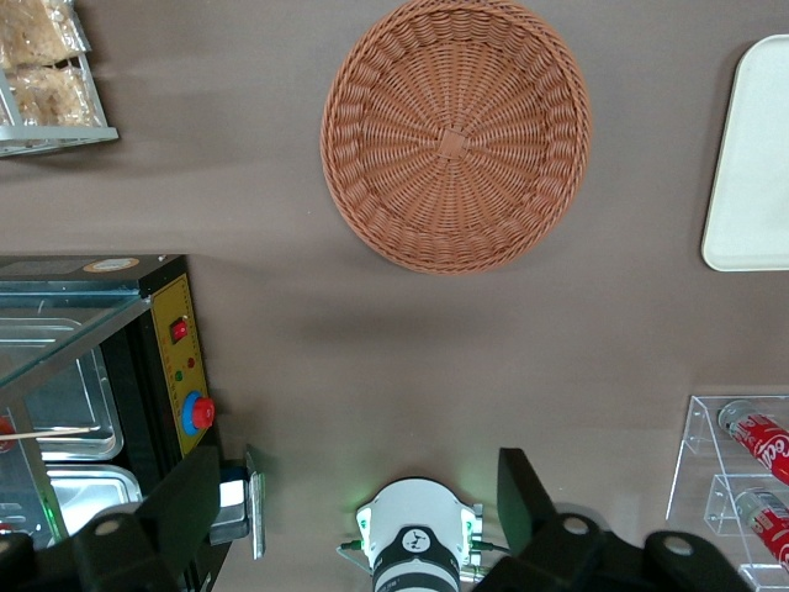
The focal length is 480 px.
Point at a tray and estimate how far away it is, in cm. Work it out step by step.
Pixel: (751, 162)
Edges: (745, 53), (745, 271)
Size in pixels = 271 − 53 = 218 px
Physical size ≈ 25.6 cm
Depth = focal length × physical size ÷ size in pixels = 480 × 25.6 ÷ 218 = 56.4 cm
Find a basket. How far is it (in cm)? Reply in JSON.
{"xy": [456, 132], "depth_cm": 55.7}
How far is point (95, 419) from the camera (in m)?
0.62
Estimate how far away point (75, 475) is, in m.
0.62
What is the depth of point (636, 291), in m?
0.63
